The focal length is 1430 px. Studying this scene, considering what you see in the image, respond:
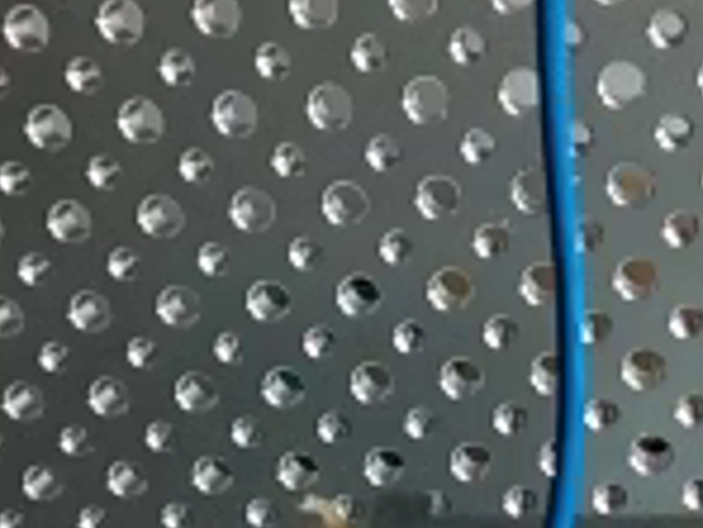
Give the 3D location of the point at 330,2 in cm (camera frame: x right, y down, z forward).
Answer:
(-0.4, -5.2, 29.7)

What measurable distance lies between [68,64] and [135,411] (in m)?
0.076

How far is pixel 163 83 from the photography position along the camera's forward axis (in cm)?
30.7

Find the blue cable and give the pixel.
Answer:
[572, 221]

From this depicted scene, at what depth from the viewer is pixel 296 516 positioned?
1.077 ft

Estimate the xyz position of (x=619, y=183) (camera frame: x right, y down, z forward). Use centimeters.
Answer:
(5.5, -1.7, 29.3)

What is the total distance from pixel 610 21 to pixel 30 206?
13.0 centimetres

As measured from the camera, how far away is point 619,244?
29.4 cm

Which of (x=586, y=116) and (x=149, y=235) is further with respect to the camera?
(x=149, y=235)

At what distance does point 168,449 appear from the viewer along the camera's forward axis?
331 mm

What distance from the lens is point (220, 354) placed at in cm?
32.3

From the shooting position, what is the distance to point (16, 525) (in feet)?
1.140

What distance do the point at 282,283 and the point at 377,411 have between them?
35 millimetres

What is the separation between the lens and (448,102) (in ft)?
0.967

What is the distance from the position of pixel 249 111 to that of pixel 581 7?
0.238 ft

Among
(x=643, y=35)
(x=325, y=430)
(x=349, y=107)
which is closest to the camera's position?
(x=643, y=35)

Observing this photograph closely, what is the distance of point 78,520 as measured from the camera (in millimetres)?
342

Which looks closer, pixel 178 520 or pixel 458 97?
pixel 458 97
